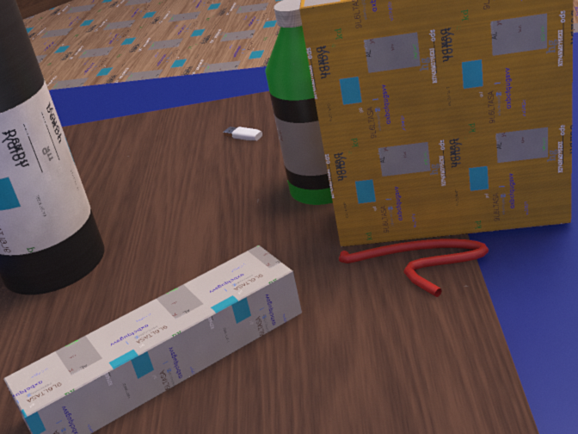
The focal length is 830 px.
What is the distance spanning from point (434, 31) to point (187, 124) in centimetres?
39.4

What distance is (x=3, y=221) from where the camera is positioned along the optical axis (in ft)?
2.047

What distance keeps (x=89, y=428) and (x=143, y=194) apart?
294 millimetres

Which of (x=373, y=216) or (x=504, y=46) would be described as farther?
(x=373, y=216)

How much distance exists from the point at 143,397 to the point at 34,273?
0.570ft

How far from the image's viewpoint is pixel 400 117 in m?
0.579

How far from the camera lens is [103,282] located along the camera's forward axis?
2.166 ft

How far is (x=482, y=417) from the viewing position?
1.571 feet

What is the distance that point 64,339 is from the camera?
607 millimetres

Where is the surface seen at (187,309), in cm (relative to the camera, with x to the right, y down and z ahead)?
(-6.7, 6.1, 54.8)

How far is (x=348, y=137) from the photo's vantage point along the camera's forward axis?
0.590 meters

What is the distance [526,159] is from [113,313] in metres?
0.323

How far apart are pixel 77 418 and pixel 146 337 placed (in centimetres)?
6.4

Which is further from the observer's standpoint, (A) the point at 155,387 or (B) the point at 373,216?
(B) the point at 373,216

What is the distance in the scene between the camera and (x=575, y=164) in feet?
2.257

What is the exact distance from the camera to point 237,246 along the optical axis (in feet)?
2.195

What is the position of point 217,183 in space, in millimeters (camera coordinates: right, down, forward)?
(-66, -30, 761)

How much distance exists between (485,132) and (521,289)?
0.111 meters

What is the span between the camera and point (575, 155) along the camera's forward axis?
0.699 metres

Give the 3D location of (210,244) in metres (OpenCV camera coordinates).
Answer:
(-0.064, 0.023, 0.678)
